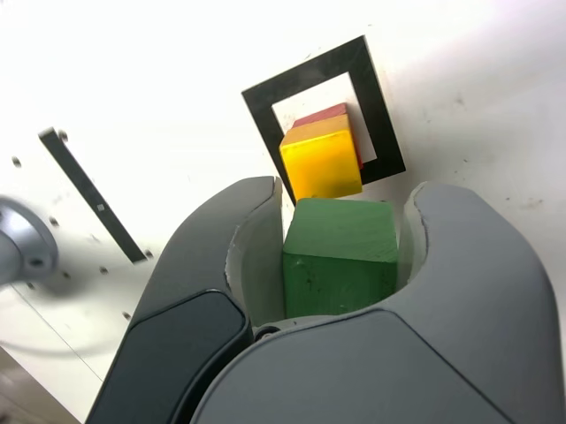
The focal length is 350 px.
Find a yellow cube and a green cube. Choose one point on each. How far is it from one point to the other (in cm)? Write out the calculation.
Yellow cube: at (317, 150), depth: about 19.5 cm
Green cube: at (360, 268), depth: about 11.7 cm
Offset across the image: about 5.5 cm
Depth offset = 19.5 - 11.7 = 7.8 cm
Straight-line distance = sqrt(offset across the image^2 + depth offset^2) = sqrt(5.5^2 + 7.8^2) = 9.5 cm
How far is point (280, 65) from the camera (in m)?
0.253
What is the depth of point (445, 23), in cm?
22.6
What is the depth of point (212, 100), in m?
0.272
